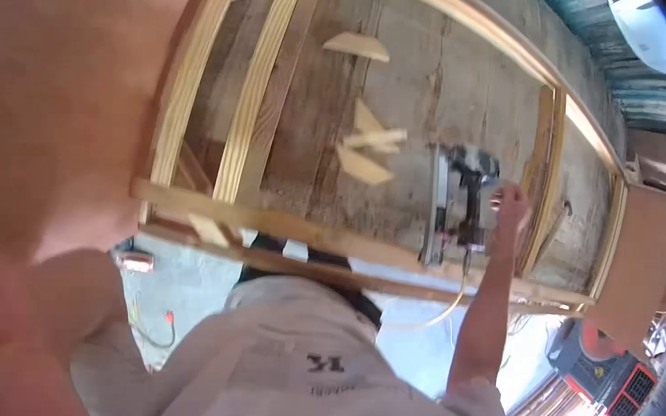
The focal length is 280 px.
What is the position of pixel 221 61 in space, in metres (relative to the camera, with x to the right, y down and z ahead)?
(-0.230, -0.323, 0.502)

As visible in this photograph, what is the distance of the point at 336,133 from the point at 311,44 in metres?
0.212

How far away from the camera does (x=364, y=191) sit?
0.614 m

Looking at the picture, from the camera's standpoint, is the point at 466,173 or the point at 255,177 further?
the point at 466,173

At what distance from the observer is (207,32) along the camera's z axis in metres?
0.394

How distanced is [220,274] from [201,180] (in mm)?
1038

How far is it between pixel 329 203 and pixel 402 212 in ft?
0.590

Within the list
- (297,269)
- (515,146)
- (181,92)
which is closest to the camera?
(181,92)

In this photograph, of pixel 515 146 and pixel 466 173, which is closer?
pixel 466 173

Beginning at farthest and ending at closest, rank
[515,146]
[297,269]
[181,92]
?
[515,146] → [297,269] → [181,92]

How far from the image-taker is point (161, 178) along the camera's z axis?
42.2cm

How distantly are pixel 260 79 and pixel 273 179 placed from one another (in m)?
0.214

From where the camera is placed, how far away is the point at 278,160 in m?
0.565

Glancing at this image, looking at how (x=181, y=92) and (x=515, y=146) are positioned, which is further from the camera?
(x=515, y=146)

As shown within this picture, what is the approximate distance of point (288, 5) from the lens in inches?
16.32

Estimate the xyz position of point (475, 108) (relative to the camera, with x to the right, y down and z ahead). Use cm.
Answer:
(39.4, -26.7, 64.3)

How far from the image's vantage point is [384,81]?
22.72 inches

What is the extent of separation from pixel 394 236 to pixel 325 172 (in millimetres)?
225

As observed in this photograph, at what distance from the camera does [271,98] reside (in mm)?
443

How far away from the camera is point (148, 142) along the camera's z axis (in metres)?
0.428

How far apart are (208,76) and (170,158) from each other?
214 mm

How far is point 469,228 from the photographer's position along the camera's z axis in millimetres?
564

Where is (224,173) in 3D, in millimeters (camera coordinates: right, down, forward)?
(-187, -62, 450)
